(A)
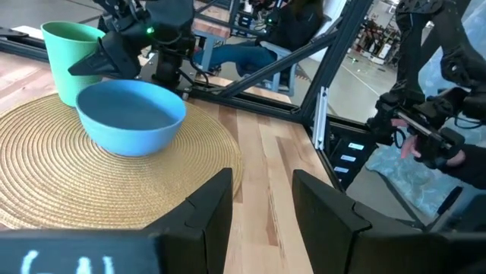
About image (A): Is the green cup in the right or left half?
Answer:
left
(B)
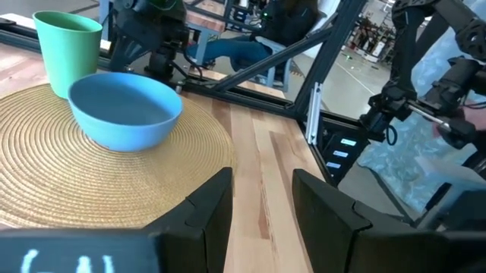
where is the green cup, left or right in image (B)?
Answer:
left
